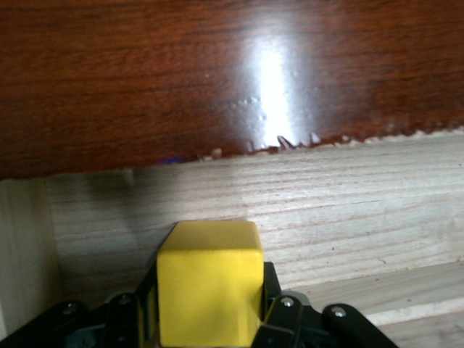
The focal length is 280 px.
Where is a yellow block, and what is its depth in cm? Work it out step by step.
Pixel: (210, 261)
Edges: (158, 283), (262, 283)
Size in pixels = 262 - 158 = 104 px
Actual size ≈ 4.8 cm
Distance = focal length · actual size / size in pixels = 280 · 4.8 / 104 = 12.9 cm
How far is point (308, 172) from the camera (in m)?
0.188
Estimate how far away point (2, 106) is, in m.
0.081
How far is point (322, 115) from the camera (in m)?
0.093
